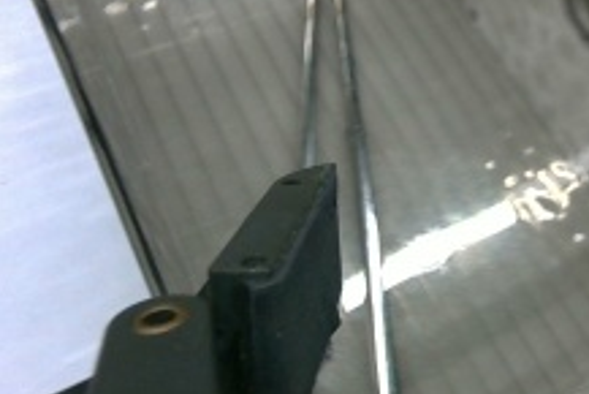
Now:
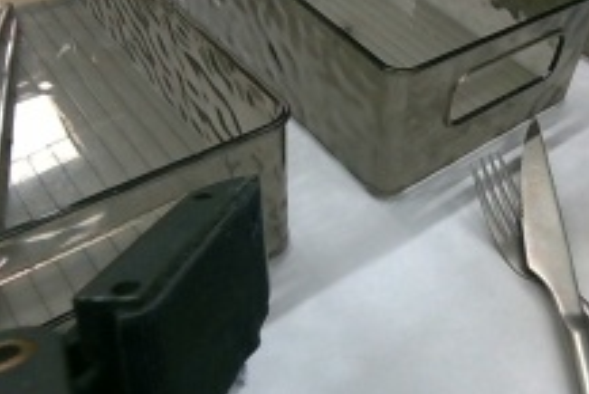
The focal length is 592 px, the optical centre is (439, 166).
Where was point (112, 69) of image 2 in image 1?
[452, 24]
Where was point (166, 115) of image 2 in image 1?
[529, 111]
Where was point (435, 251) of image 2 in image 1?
out of view
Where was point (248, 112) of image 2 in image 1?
out of view
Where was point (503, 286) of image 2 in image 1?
out of view
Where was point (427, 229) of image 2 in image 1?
out of view
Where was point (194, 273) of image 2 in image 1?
on the gripper
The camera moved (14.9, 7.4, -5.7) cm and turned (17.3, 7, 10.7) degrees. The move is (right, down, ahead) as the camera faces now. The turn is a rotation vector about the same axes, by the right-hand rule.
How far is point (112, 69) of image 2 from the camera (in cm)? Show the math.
In image 1: (452, 24)
Lens distortion: small
With the camera's turn undone = (452, 24) rotated by (-17.3, -7, -10.7) degrees = (370, 211)
Disparity in x = 370 − 112 = 258 px
Pixels from centre = 370 − 439 = -69 px
Depth = (focal length × move right − pixels from centre × move ahead) ÷ disparity = (592 × 14.9 − (-69) × (-5.7)) ÷ 258 = (8820.8 − 393.3) ÷ 258 = 8427.5 ÷ 258 = 32.7 cm
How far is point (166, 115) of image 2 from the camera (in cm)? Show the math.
In image 1: (529, 111)
Lens distortion: small
With the camera's turn undone = (529, 111) rotated by (-17.3, -7, -10.7) degrees = (462, 281)
Disparity in x = 462 − 166 = 296 px
Pixels from centre = 462 − 439 = 23 px
Depth = (focal length × move right − pixels from centre × move ahead) ÷ disparity = (592 × 14.9 − 23 × (-5.7)) ÷ 296 = (8820.8 − (-131.1)) ÷ 296 = 8951.9 ÷ 296 = 30.2 cm
